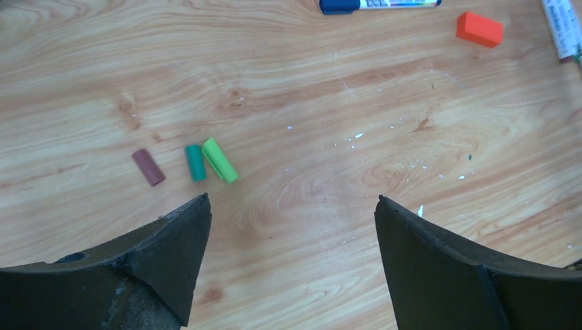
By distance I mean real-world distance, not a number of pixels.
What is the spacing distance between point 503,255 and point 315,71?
24.4cm

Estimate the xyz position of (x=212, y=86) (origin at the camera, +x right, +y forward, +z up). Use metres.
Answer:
(-0.076, 0.267, 0.073)

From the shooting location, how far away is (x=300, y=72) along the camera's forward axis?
11.32 inches

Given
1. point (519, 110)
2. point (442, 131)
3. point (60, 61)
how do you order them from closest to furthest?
point (60, 61), point (442, 131), point (519, 110)

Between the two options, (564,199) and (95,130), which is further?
(564,199)

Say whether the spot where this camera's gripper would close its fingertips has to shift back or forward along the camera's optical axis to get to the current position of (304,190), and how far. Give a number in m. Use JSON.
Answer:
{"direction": "forward", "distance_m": 0.128}

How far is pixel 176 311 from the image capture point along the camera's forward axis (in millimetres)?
105

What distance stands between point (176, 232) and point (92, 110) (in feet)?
0.657

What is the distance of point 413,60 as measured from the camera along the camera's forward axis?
31.8cm

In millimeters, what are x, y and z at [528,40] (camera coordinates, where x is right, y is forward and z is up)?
(284, 358, 155)

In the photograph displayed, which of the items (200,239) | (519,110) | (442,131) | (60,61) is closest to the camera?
(200,239)

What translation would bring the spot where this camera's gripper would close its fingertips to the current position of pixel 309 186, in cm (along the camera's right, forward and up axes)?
(1.4, 13.0, 0.0)

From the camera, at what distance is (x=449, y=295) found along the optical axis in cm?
7.9

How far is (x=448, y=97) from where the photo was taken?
32.4cm

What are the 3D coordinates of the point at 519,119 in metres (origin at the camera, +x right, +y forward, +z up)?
(0.261, 0.343, 0.057)

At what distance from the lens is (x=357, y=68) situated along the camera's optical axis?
302 millimetres

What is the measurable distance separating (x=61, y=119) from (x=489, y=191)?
16.40 inches

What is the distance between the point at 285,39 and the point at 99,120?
0.590ft

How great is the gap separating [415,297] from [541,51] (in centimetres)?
41.4

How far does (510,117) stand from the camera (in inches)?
13.41

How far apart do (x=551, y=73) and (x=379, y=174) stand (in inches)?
10.63

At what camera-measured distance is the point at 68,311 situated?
56 mm

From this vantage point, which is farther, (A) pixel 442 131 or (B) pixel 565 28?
(B) pixel 565 28

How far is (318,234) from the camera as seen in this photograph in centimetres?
27.7

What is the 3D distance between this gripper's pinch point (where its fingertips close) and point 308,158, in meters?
0.135

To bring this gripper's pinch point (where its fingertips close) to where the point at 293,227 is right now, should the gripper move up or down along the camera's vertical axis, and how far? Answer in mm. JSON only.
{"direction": "down", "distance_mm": 37}

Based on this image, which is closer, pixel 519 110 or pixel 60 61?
pixel 60 61
